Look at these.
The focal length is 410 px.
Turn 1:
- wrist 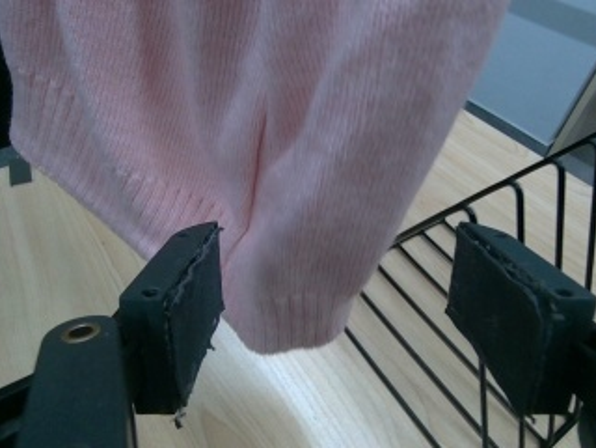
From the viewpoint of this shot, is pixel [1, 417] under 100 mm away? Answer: Yes.
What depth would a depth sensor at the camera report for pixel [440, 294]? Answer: 349 mm.
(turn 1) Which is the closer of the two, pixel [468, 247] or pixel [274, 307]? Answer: Pixel [468, 247].
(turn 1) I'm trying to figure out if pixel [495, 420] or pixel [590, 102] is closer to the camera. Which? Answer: Pixel [495, 420].
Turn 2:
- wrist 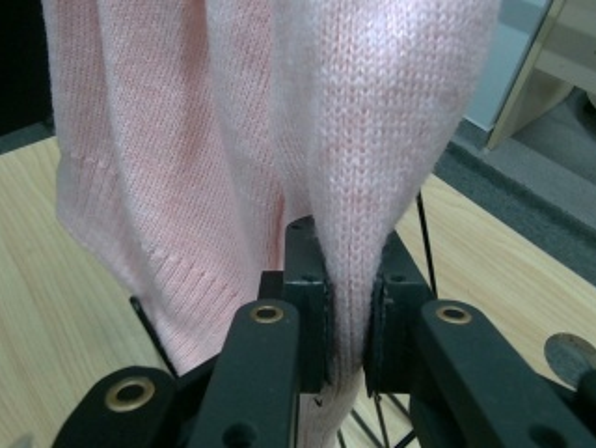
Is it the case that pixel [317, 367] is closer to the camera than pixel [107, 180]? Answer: Yes.
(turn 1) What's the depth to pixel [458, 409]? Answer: 282 mm.
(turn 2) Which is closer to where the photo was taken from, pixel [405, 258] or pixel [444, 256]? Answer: Pixel [405, 258].
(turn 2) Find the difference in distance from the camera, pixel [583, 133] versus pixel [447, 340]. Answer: 1454 mm.
